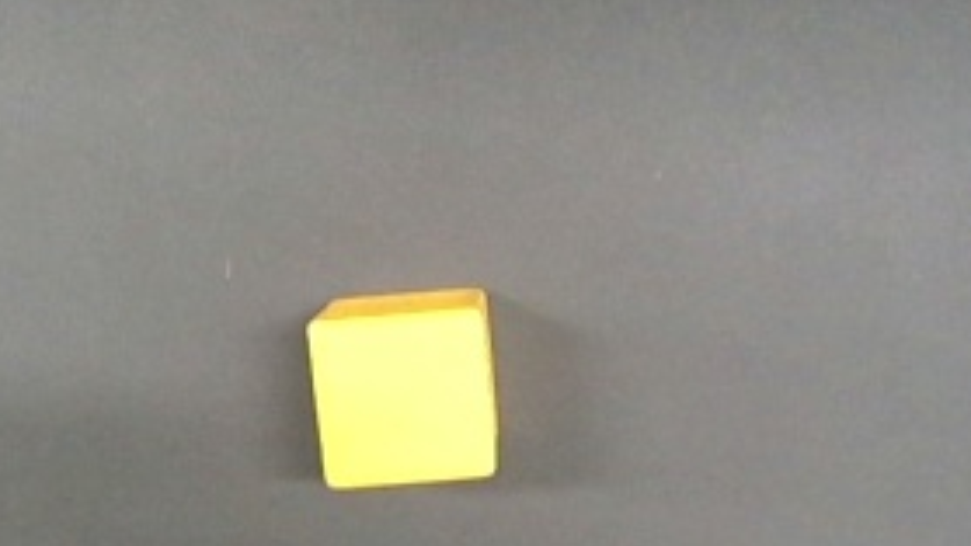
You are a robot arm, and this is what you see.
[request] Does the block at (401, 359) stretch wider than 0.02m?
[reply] yes
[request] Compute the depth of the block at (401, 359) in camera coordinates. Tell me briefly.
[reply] 0.384m.
